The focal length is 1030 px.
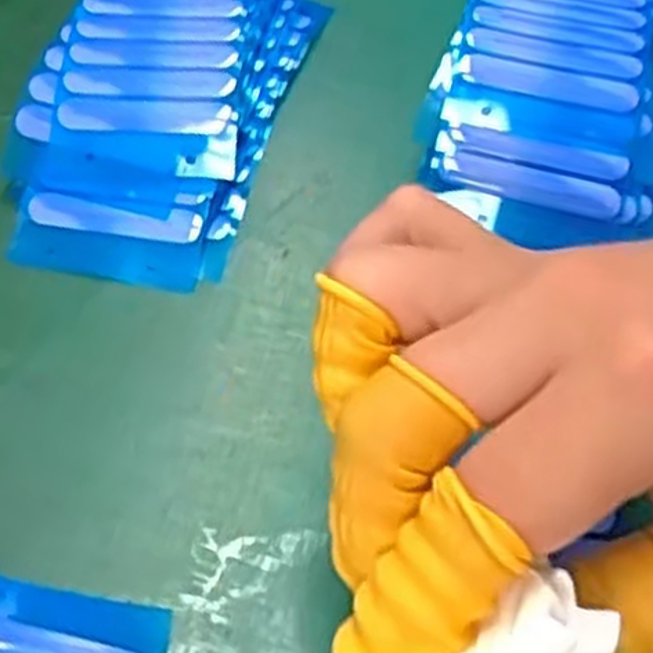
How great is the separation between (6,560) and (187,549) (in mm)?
42

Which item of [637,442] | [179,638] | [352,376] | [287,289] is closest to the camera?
[637,442]

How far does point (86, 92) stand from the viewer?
296 millimetres

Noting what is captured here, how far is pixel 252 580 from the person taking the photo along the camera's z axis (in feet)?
0.81

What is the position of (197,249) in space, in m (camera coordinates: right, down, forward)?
(-0.037, -0.022, 0.296)

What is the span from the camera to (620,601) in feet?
0.66

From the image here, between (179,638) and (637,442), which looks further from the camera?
(179,638)

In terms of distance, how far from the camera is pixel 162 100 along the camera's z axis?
297 mm

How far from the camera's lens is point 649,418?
179 millimetres

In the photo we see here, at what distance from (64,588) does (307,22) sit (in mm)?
208

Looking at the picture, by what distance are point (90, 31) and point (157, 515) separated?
0.15 metres

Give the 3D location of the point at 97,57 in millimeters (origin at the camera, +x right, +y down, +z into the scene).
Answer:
(-70, -82, 303)

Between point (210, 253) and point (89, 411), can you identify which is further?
point (210, 253)

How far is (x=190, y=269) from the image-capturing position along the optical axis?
0.967 ft

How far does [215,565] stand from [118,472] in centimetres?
3.3

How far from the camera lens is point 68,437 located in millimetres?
263

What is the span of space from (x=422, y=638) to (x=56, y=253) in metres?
0.16

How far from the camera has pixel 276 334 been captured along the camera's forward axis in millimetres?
286

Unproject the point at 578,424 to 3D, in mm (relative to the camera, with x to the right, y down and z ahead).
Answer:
(41, 15, 181)

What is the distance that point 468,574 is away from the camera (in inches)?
7.14

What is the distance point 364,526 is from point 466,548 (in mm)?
21

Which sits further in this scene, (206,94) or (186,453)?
(206,94)

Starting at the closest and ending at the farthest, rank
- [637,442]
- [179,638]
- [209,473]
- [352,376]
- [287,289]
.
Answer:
[637,442] → [352,376] → [179,638] → [209,473] → [287,289]
